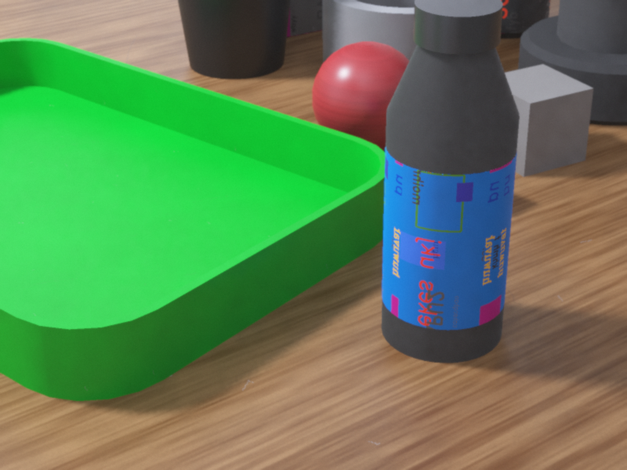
Question: Which of the ball at pixel x=358, y=89 and pixel x=218, y=78 is the camera farther from?
Answer: Pixel x=218, y=78.

Question: Pick the farther one: pixel x=607, y=37 or pixel x=405, y=226.
Answer: Pixel x=607, y=37.

Question: How far is the bottle at pixel x=449, y=186 from me, looking through this camera?
Answer: About 410mm.

Question: depth from camera for the cube at pixel x=549, y=118
Answer: About 578mm.

